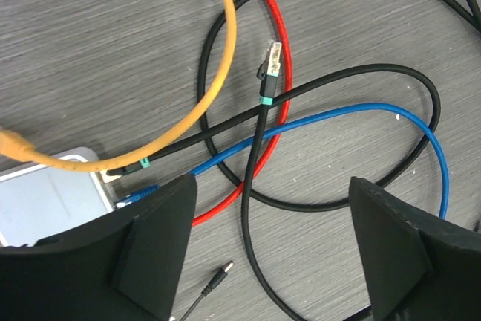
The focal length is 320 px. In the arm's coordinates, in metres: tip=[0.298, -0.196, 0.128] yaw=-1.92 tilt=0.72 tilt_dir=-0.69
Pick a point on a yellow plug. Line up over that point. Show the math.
Yellow plug: pixel (10, 143)
Going straight down, the gripper lands at: (231, 137)
Error right in the image: about -0.141 m
Error up in the image: about 0.009 m
Image right, in the arm's axes = (cos(yaw), sin(yaw)) = (cos(-1.92), sin(-1.92)) = (-0.342, -0.940)
Image up, in the arm's axes = (-sin(yaw), cos(yaw)) = (0.940, -0.342)
Move = error right * image right + error up * image up = -0.141 * (-0.342, -0.940) + 0.009 * (0.940, -0.342) = (0.057, 0.129) m
Goal = tip + move = (0.298, -0.196) + (0.057, 0.129) = (0.355, -0.067) m
Distance to move = sqrt(0.057^2 + 0.129^2) = 0.141 m
Lined up to begin with (within 0.02 m)? 0.141 >= 0.02, so no
